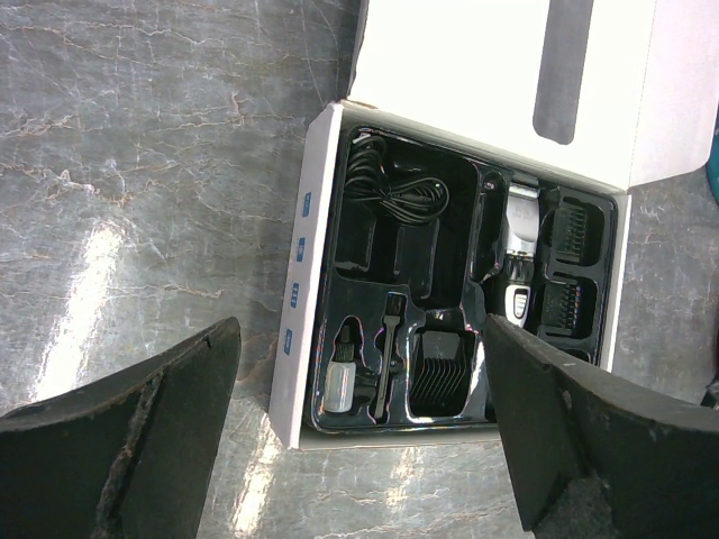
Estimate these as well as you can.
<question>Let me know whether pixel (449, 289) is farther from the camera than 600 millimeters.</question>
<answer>No.</answer>
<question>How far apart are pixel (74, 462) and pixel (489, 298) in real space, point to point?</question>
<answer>300 millimeters.</answer>
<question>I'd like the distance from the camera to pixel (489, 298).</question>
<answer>332 millimeters.</answer>
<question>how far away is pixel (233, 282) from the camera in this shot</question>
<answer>295 millimeters.</answer>
